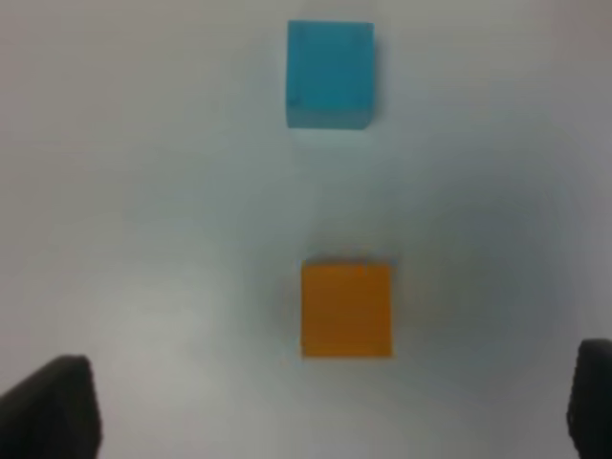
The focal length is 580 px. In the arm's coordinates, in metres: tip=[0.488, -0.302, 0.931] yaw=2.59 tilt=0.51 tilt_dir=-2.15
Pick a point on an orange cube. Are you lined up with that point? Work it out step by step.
Orange cube: at (346, 308)
Going straight down, the gripper lands at: (299, 335)
Gap right in the picture ≈ 0.020 m
Gap up in the picture ≈ 0.011 m
Picture right, in the arm's axes = (cos(yaw), sin(yaw)) = (cos(2.59), sin(2.59)) = (-0.852, 0.524)
Picture up, in the arm's axes = (-sin(yaw), cos(yaw)) = (-0.524, -0.852)
Move = gap right × picture right + gap up × picture up = 0.020 × (-0.852, 0.524) + 0.011 × (-0.524, -0.852) = (-0.023, 0.001) m
Goal = tip + move = (0.488, -0.302) + (-0.023, 0.001) = (0.465, -0.301) m
Length of the move = √((-0.023)² + 0.001²) = 0.023 m
Lined up (within 0.02 m)? 0.023 ≥ 0.02, so no
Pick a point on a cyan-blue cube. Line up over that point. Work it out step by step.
Cyan-blue cube: at (330, 73)
Going straight down, the gripper lands at: (299, 335)
Gap right in the picture ≈ 0.013 m
Gap up in the picture ≈ 0.114 m
Picture right, in the arm's axes = (cos(yaw), sin(yaw)) = (cos(2.59), sin(2.59)) = (-0.852, 0.524)
Picture up, in the arm's axes = (-sin(yaw), cos(yaw)) = (-0.524, -0.852)
Move = gap right × picture right + gap up × picture up = 0.013 × (-0.852, 0.524) + 0.114 × (-0.524, -0.852) = (-0.071, -0.090) m
Goal = tip + move = (0.488, -0.302) + (-0.071, -0.090) = (0.417, -0.392) m
Length of the move = √((-0.071)² + (-0.090)²) = 0.115 m
Lined up to begin with (within 0.02 m)? 0.115 ≥ 0.02, so no
